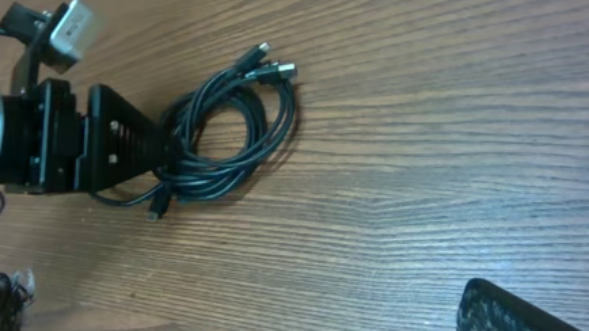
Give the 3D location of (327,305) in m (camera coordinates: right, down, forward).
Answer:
(0.019, 0.084, 0.272)

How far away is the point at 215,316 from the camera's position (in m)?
0.297

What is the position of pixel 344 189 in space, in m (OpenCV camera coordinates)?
(0.031, 0.015, 0.296)

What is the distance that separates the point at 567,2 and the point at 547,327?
274mm

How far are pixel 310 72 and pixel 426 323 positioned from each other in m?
0.190

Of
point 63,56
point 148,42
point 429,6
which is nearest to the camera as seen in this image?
point 63,56

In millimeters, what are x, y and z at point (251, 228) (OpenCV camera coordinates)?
(-31, 44, 311)

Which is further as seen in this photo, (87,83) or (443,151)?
(87,83)

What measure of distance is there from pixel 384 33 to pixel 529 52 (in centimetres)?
9.4

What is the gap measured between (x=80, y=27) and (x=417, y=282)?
26.7cm

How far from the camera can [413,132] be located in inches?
11.48

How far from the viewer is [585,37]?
0.893 ft

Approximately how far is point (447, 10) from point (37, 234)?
399mm

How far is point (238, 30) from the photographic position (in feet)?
1.279

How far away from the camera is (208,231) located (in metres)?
0.324

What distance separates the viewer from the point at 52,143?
0.810 ft

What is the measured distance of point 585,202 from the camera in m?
0.243

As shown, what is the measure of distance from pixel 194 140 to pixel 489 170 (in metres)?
0.217

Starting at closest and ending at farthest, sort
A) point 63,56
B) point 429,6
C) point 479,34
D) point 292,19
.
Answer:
point 63,56
point 479,34
point 429,6
point 292,19

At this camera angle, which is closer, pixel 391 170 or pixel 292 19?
pixel 391 170

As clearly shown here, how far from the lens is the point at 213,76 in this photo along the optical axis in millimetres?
349

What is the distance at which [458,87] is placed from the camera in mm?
291

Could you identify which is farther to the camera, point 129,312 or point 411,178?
point 129,312
